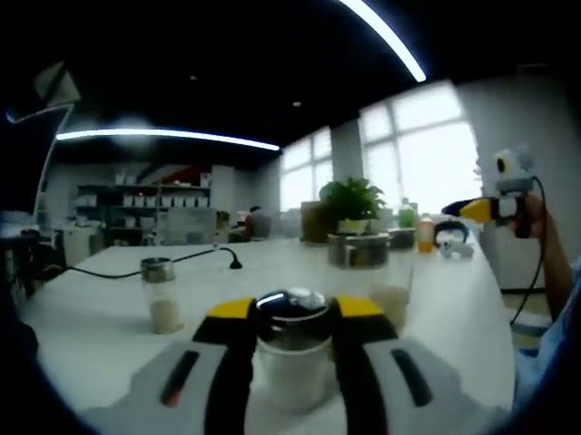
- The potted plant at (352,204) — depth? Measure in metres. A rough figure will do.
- 0.96 metres.
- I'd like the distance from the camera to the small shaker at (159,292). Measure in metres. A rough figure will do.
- 0.16 metres.
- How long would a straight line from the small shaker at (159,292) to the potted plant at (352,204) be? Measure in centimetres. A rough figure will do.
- 93 centimetres.
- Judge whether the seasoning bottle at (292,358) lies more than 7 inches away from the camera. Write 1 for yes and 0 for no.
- 0
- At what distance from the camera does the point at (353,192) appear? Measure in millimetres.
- 961 millimetres.
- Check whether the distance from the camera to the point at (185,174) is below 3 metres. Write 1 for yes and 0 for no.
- 0
